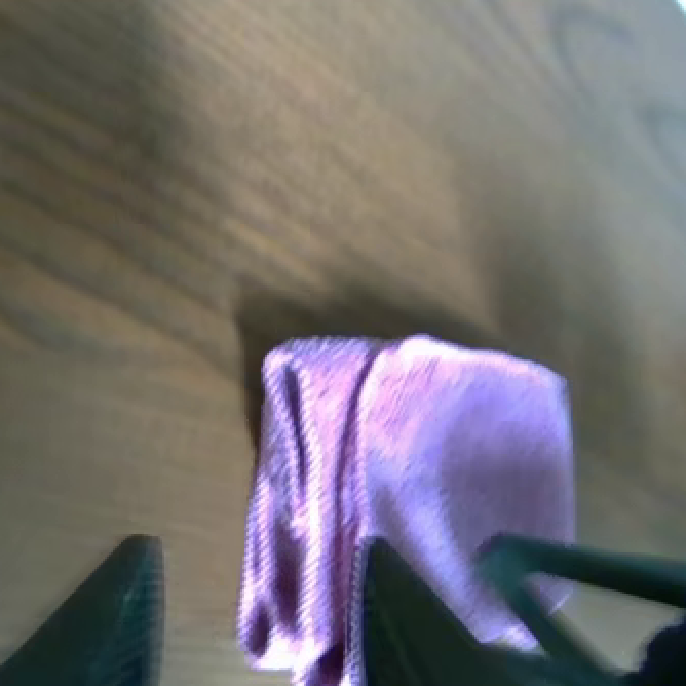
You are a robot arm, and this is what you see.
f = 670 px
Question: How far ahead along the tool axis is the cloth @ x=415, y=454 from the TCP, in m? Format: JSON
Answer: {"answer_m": 0.109}

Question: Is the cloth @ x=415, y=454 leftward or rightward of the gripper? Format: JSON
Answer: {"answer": "right"}

